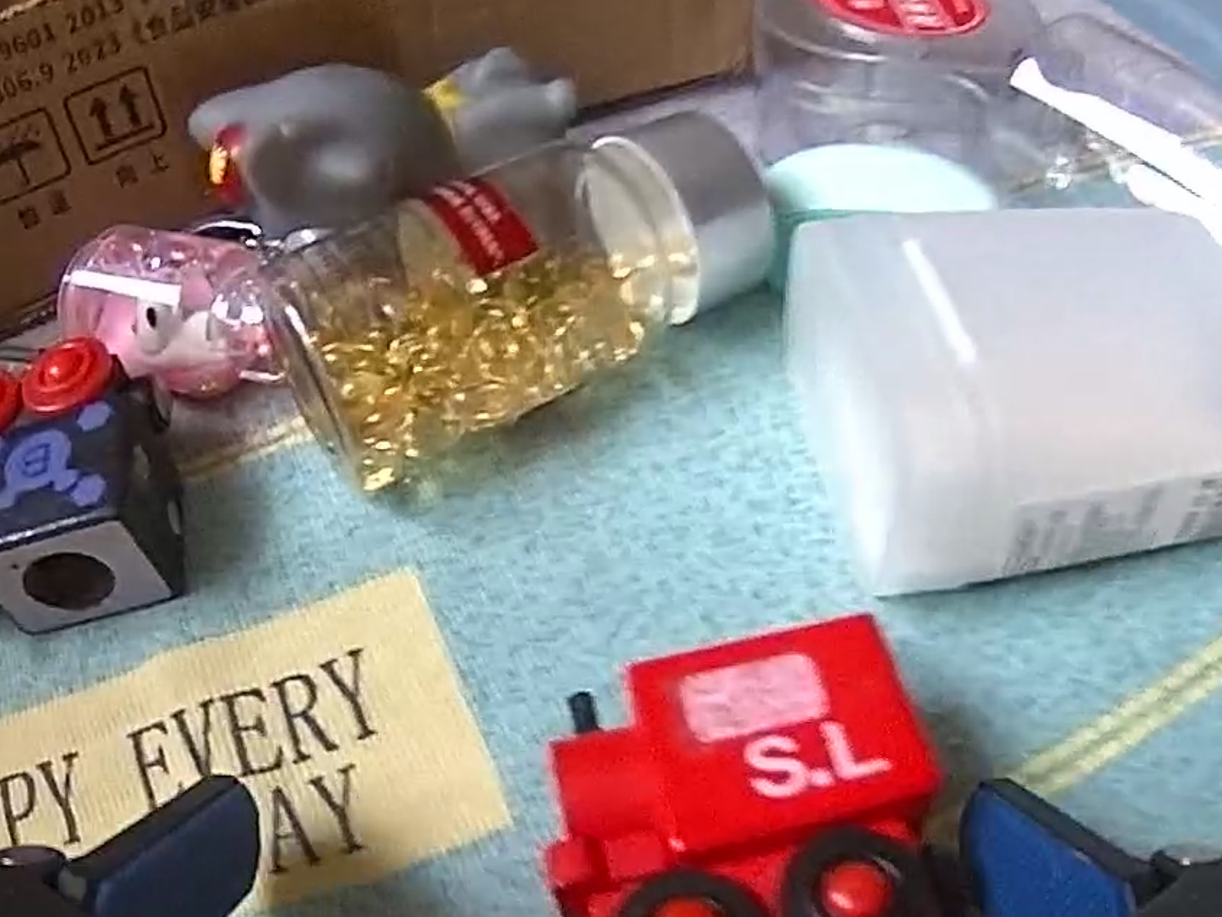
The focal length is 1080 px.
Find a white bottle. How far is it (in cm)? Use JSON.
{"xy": [1021, 387], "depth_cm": 15.2}
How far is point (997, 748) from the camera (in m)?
0.161
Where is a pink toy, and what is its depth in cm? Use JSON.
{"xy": [171, 302], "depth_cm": 19.8}
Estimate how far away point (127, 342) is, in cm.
20.0
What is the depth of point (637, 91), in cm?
26.5
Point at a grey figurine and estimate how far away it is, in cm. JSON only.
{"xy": [322, 145], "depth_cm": 18.4}
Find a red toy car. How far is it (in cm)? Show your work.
Position in the image: (740, 862)
Edges: (550, 887), (929, 801)
Size in pixels = sqrt((929 - 550)^2 + (887 - 801)^2) = 389 px
Physical size ≈ 4.9 cm
Depth = focal length * physical size / size in pixels = 1080 * 4.9 / 389 = 13.6 cm
